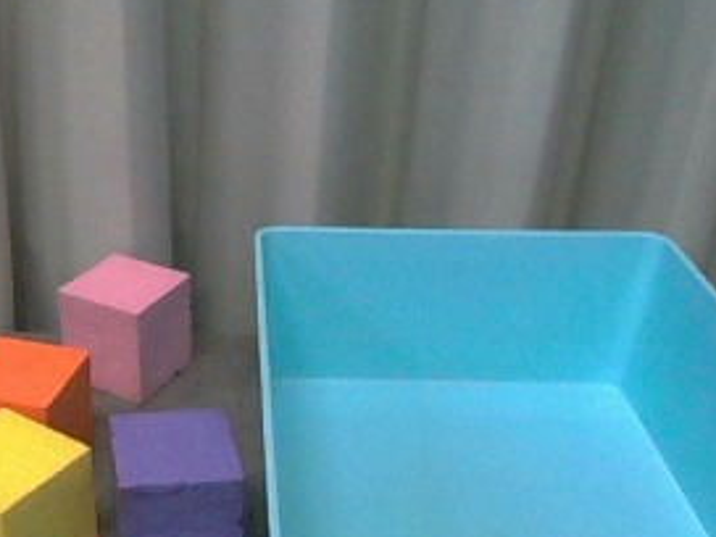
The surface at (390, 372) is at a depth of 670 millimetres.
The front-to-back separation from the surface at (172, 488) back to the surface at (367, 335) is 198 millimetres.
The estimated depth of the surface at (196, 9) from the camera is 671 millimetres.
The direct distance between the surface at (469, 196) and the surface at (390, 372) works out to 143 millimetres.
